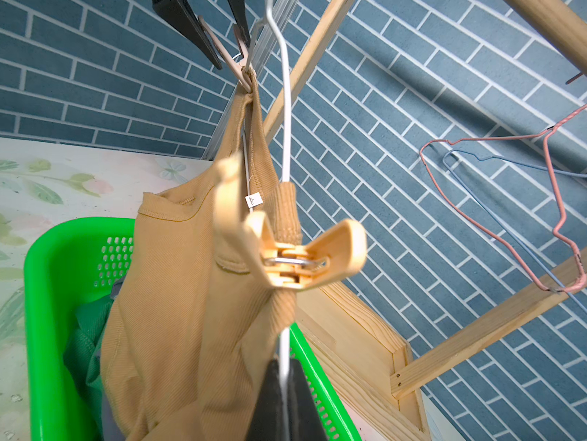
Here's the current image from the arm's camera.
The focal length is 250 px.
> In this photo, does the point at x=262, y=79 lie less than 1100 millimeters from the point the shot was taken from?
yes
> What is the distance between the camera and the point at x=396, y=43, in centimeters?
approximately 58.4 centimeters
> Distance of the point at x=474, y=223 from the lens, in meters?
approximately 0.558 meters
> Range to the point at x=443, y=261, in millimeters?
approximately 595 millimeters
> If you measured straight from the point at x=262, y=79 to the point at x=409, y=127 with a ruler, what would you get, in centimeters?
approximately 42.5 centimeters
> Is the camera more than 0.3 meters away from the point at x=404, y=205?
yes
